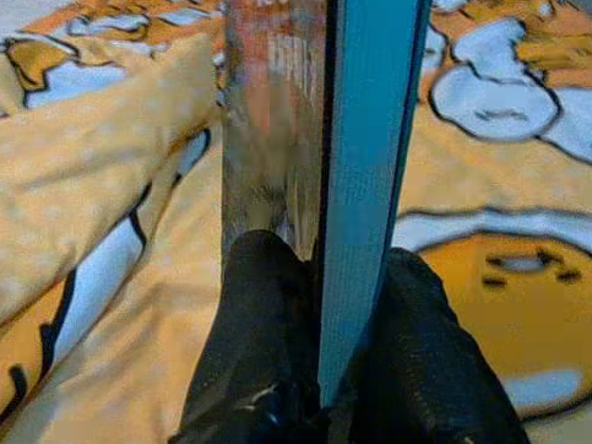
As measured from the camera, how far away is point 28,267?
28.8 centimetres

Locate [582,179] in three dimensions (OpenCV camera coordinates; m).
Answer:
(0.187, -0.028, 0.327)

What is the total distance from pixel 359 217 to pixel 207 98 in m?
0.412

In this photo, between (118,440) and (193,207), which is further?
(193,207)

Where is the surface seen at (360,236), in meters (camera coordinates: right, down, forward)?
(0.008, 0.002, 0.062)

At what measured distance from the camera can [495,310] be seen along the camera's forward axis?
25.6cm

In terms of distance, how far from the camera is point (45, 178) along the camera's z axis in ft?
1.150

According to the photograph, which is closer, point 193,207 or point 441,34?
point 193,207

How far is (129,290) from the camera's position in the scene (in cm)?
30.7

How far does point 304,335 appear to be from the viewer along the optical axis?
0.063 m

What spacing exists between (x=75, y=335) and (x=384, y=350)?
254mm

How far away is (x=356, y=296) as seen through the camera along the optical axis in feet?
0.211

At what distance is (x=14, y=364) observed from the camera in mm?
250

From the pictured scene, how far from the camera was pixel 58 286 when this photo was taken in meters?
0.290

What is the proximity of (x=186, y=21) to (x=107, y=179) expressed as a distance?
0.534 meters

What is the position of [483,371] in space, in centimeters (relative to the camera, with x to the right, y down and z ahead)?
(2.3, 1.8, 6.2)

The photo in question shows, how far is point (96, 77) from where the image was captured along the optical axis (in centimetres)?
53.1

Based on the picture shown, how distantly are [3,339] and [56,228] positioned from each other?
0.268ft

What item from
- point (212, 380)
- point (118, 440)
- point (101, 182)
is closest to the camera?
point (212, 380)

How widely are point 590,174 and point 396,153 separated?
32.6 centimetres

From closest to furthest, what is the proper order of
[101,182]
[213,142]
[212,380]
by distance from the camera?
1. [212,380]
2. [101,182]
3. [213,142]

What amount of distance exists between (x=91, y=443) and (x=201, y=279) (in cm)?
10.6
